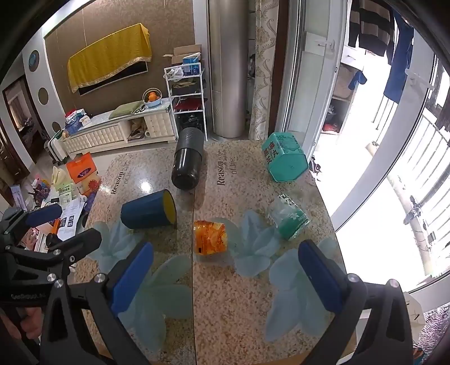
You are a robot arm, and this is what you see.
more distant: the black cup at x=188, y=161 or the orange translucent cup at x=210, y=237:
black cup
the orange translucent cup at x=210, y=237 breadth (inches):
2.2
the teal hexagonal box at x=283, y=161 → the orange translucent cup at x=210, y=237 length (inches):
9.1
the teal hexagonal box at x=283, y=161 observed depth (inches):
14.7
